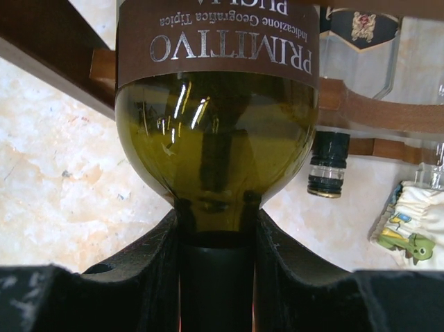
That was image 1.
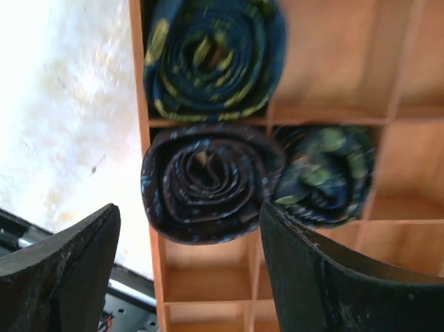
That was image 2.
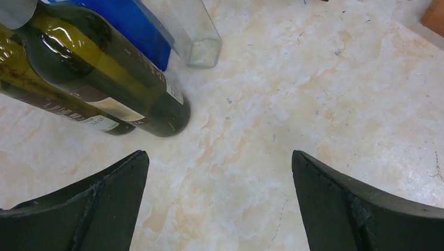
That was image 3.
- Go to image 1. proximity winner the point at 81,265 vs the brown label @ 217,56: the brown label @ 217,56
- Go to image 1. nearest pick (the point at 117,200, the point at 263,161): the point at 263,161
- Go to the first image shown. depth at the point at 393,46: 8.6 in
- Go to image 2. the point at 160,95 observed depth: 7.3 in
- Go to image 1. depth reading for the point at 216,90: 3.7 in
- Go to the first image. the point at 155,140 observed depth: 4.0 in
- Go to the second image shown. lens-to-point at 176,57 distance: 7.4 in
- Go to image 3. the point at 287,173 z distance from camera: 12.1 in
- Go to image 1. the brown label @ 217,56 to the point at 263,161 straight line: 1.5 in
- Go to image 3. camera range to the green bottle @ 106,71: 8.5 in
